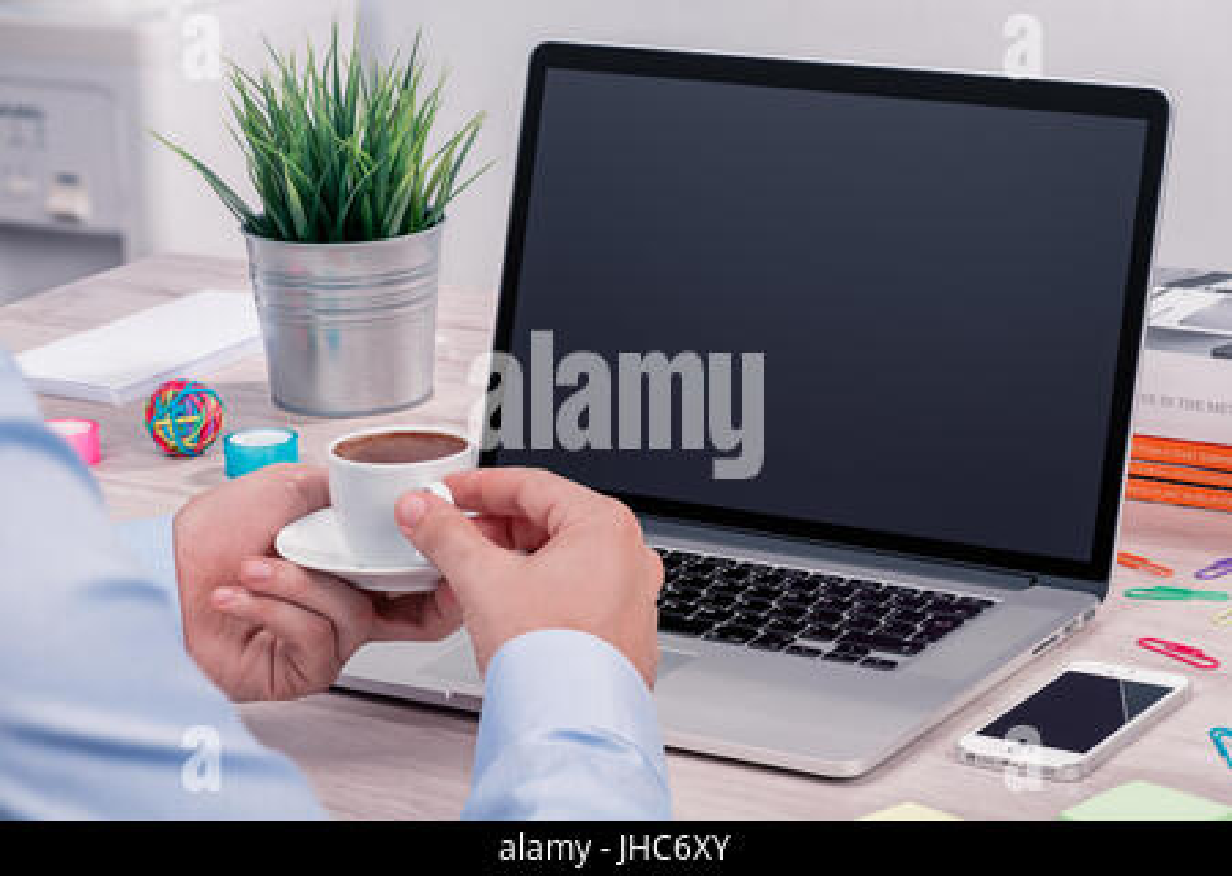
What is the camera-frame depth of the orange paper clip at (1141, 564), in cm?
175.9
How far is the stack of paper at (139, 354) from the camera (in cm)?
209.7
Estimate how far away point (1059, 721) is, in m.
1.576
